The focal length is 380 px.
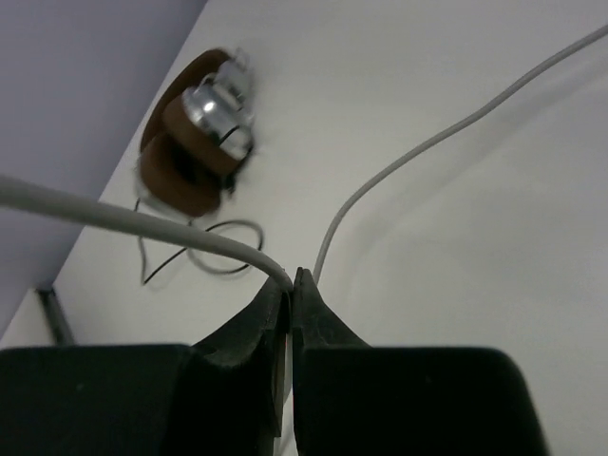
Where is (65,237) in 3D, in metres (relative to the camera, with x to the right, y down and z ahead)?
(-0.381, 0.009, 0.588)

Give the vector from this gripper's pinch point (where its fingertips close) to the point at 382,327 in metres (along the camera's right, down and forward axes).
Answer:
(0.047, 0.034, 0.057)

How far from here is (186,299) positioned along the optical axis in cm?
33.0

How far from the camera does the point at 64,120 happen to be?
0.542m

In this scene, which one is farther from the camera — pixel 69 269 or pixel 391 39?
pixel 69 269

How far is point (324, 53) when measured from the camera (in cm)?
32.7

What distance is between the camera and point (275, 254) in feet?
0.916

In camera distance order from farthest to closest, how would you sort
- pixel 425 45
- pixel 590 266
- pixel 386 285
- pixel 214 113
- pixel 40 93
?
1. pixel 40 93
2. pixel 214 113
3. pixel 425 45
4. pixel 386 285
5. pixel 590 266

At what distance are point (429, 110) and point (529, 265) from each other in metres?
0.115

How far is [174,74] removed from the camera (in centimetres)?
53.4

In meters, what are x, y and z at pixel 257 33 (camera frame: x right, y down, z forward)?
(-0.054, -0.220, 0.416)

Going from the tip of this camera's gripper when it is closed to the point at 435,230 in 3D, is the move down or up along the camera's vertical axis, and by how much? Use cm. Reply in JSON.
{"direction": "up", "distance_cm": 2.0}

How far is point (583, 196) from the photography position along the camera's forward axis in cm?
16.8

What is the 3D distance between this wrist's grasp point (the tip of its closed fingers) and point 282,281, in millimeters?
23

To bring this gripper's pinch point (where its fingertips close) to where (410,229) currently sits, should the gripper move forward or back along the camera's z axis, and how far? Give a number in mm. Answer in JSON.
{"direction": "forward", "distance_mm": 67}

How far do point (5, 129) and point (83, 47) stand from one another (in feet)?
0.510

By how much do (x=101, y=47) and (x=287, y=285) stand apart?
58.7cm

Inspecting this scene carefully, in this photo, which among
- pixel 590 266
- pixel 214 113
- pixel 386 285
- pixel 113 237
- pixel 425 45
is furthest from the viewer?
pixel 113 237

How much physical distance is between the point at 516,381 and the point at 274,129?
0.322 meters

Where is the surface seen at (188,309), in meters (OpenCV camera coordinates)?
(-0.101, 0.067, 0.323)

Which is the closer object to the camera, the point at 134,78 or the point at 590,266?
the point at 590,266

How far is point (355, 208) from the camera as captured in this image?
0.809 ft

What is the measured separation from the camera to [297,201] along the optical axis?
28.3cm

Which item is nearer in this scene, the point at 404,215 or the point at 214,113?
the point at 404,215

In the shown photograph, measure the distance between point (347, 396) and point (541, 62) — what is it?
23.5 centimetres

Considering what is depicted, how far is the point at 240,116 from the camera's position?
1.064ft

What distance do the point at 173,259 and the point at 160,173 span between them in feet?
0.327
